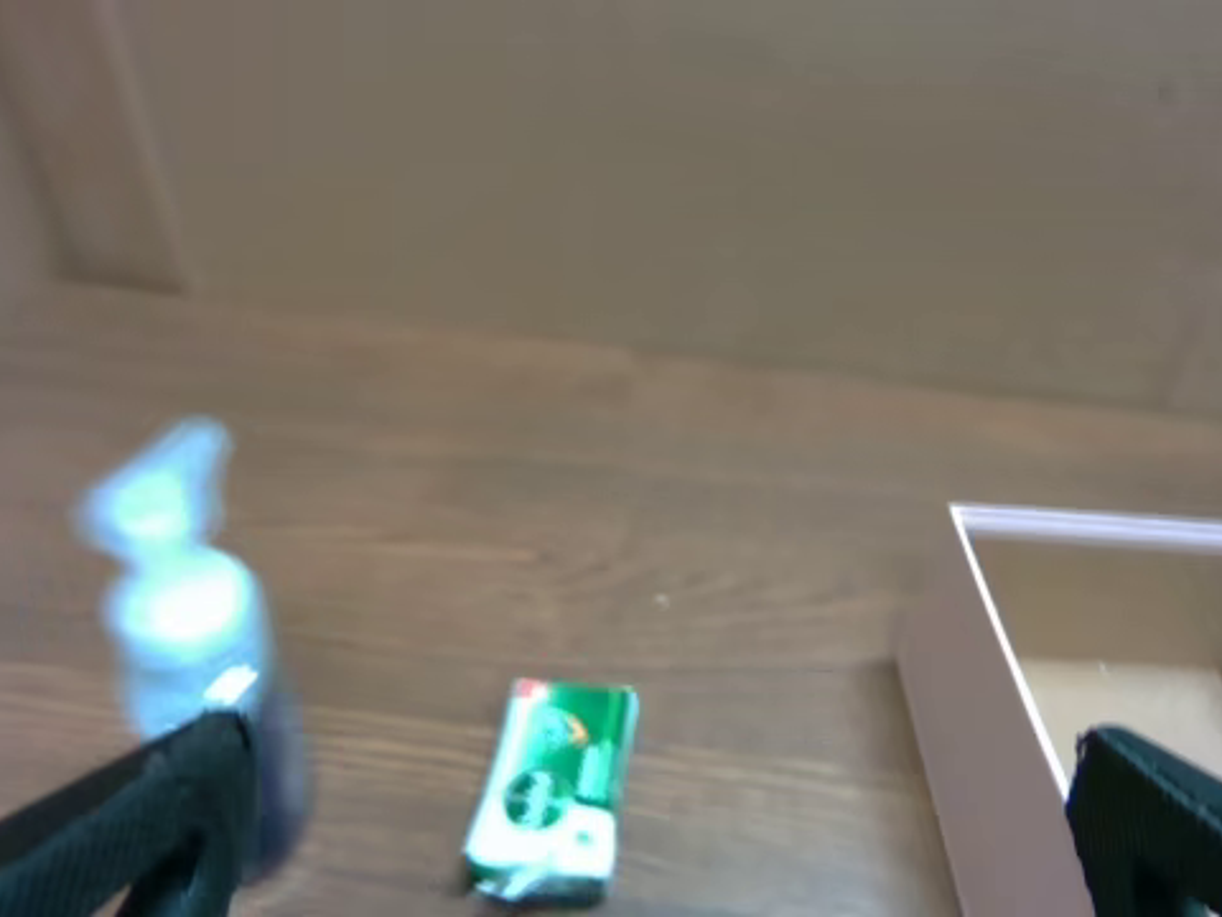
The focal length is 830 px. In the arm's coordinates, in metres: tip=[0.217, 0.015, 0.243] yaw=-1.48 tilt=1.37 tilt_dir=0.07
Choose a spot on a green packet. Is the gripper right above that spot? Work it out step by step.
Green packet: at (543, 839)
Spot straight below the gripper: below the picture
Offset right in the picture: about -0.024 m
Offset up in the picture: about 0.103 m
Picture right, in the arm's axes = (cos(yaw), sin(yaw)) = (cos(-1.48), sin(-1.48)) = (0.091, -0.996)
Picture up, in the arm's axes = (-sin(yaw), cos(yaw)) = (0.996, 0.091)
Move = offset right * picture right + offset up * picture up = -0.024 * (0.091, -0.996) + 0.103 * (0.996, 0.091) = (0.100, 0.033) m
New position = tip + move = (0.217, 0.015) + (0.100, 0.033) = (0.317, 0.048) m
Distance to move = sqrt(0.100^2 + 0.033^2) = 0.105 m
Lined up (within 0.02 m)? 0.105 >= 0.02, so no
